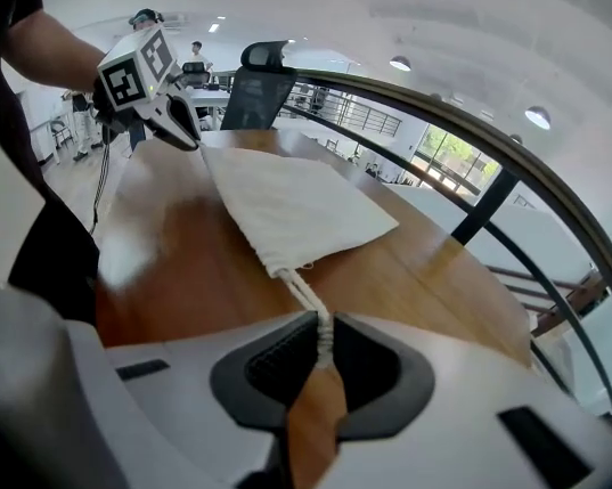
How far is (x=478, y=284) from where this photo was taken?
0.23m

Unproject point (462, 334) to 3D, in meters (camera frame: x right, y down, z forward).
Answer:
(0.209, 0.131, 0.171)

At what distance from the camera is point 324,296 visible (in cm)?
18.7

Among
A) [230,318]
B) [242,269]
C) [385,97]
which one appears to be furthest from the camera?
[385,97]

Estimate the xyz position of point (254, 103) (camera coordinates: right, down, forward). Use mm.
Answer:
(-303, -770, 760)

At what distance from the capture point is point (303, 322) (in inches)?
3.79

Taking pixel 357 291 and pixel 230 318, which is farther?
pixel 357 291

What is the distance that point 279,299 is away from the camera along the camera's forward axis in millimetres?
175

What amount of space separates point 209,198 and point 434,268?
38.9 cm

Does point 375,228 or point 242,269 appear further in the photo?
point 375,228

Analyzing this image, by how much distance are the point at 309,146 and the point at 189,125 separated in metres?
0.38

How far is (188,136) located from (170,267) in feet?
0.69

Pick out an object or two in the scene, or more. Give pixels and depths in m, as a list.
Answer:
- bag (293, 211): 0.231 m

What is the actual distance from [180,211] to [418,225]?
43.8cm

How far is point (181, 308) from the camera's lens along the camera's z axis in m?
0.15

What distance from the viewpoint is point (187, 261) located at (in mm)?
179

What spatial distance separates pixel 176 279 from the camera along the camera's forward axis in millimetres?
163

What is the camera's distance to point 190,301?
0.15 meters
